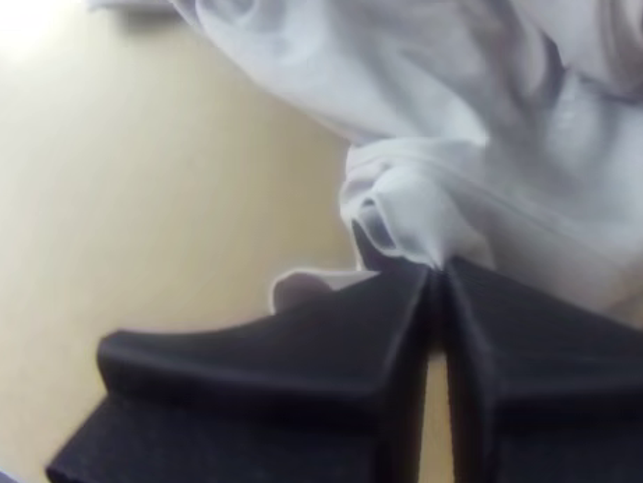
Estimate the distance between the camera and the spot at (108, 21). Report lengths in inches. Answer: 11.6 inches
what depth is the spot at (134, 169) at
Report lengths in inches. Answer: 10.5 inches
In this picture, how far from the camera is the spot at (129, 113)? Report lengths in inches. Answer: 10.9 inches
